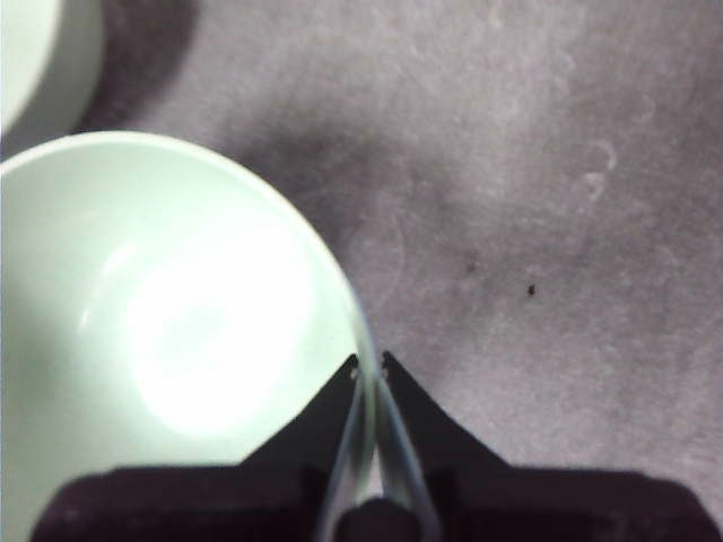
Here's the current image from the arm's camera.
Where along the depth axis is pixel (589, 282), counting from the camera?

0.193 m

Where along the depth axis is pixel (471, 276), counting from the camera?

0.201 m

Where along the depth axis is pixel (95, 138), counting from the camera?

0.129 m

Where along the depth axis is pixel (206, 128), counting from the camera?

0.223 m

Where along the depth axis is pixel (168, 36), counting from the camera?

0.229 m

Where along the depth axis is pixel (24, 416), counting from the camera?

0.155 m

